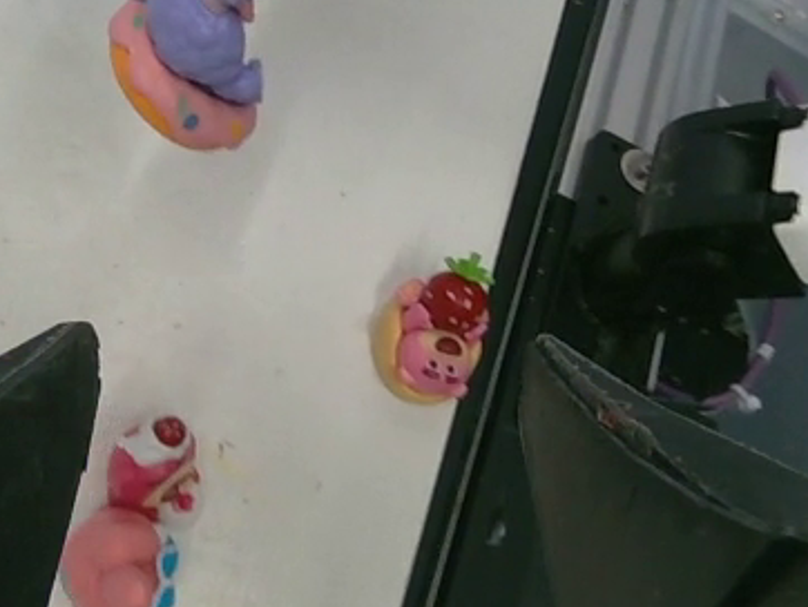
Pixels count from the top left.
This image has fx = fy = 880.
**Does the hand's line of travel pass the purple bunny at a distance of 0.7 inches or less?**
nope

